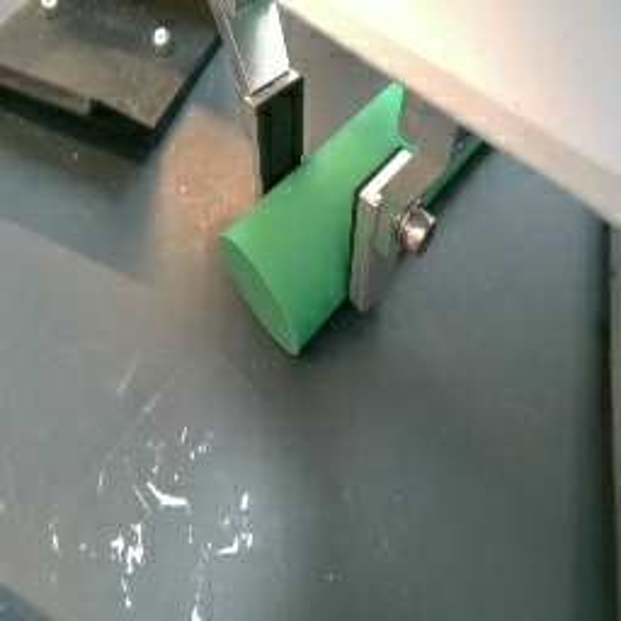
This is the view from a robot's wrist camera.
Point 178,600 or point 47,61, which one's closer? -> point 178,600
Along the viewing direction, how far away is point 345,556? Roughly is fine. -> 0.12 metres
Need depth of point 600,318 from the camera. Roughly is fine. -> 0.15 metres
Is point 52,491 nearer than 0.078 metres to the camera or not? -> no
